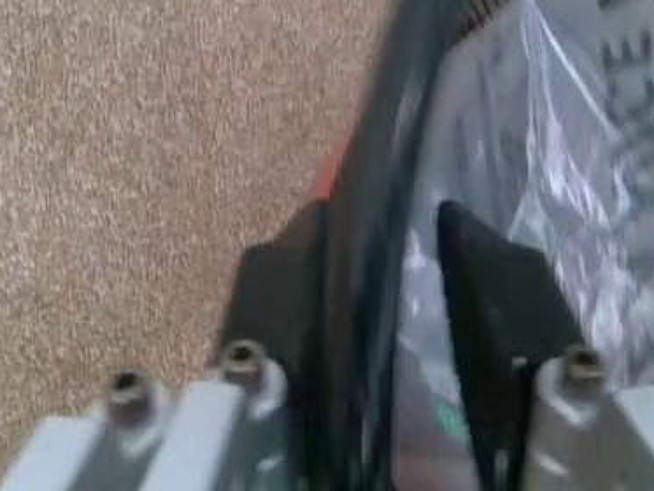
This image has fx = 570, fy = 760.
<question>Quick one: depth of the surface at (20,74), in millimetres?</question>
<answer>302 millimetres</answer>
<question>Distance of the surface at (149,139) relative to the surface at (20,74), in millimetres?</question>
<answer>69 millimetres</answer>
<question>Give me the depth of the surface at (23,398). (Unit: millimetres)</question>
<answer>293 millimetres</answer>
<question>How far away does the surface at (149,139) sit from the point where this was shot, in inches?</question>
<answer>12.5 inches</answer>
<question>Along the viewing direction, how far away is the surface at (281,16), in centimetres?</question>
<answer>34.2 centimetres</answer>
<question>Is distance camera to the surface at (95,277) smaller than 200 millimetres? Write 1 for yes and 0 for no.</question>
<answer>0</answer>
